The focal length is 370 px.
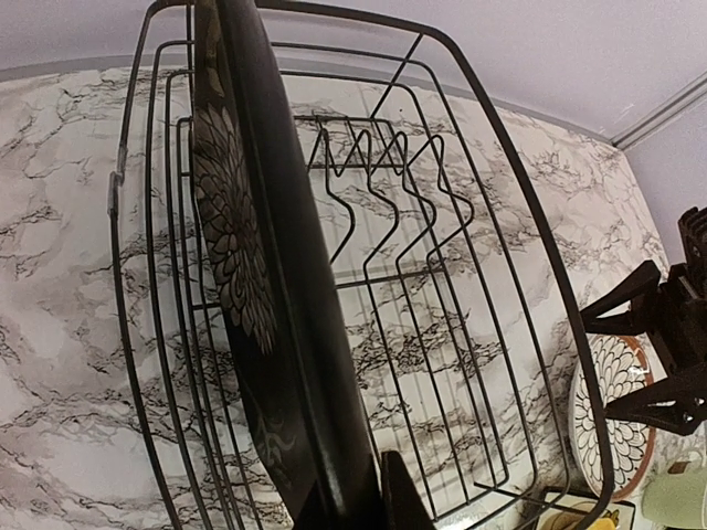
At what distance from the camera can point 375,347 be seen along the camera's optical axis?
285mm

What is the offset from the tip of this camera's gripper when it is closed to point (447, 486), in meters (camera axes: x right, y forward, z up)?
(0.071, 0.174, -0.122)

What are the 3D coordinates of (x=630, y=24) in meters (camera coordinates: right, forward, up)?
(0.389, 0.357, 0.358)

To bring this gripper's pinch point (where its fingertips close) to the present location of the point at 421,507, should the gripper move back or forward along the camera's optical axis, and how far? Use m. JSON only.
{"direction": "back", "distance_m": 0.029}

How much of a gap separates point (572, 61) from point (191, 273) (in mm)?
575

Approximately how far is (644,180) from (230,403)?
0.885 metres

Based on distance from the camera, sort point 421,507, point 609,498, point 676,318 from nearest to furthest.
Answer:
point 421,507 → point 609,498 → point 676,318

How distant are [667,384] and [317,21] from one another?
1.440 feet

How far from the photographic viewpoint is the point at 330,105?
13.87 inches

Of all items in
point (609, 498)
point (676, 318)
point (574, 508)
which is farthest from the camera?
point (574, 508)

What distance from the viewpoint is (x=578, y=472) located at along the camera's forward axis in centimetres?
32.2

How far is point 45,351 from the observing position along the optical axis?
18.9 cm

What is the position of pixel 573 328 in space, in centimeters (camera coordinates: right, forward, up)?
(14.1, 21.7, -3.7)

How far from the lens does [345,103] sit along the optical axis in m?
0.360

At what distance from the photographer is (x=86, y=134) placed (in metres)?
0.245

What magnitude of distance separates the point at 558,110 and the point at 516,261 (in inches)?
14.79

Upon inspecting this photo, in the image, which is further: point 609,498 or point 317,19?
point 317,19

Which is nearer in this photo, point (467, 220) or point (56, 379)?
point (56, 379)

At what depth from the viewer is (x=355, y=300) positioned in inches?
11.49

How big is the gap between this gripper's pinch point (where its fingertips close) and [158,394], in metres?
0.183

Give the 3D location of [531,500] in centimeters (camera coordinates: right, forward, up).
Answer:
(16.7, 29.0, -22.1)

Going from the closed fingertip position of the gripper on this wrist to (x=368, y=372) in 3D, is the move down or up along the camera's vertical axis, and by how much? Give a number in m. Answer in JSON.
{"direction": "down", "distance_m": 0.022}

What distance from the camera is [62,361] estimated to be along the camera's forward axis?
7.57 inches

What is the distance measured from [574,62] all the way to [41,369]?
2.338 ft

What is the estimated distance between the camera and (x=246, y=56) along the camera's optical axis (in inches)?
2.41

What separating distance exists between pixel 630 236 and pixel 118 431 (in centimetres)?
72.8

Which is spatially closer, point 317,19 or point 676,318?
point 676,318
